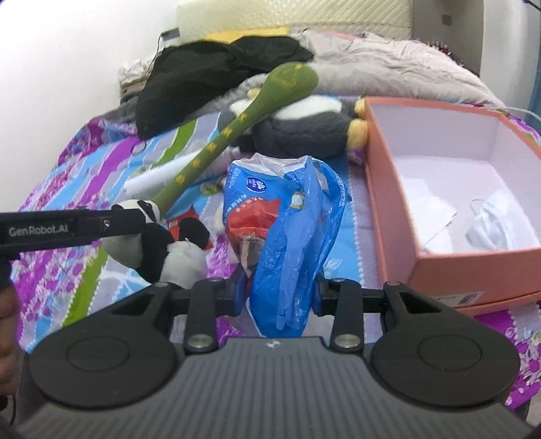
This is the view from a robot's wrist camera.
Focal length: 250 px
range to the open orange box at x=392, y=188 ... 23.3 cm.
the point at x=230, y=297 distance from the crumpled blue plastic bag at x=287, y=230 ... 5.5 cm.
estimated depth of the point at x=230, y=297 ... 9.6 cm.
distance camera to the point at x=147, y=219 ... 18.4 cm.
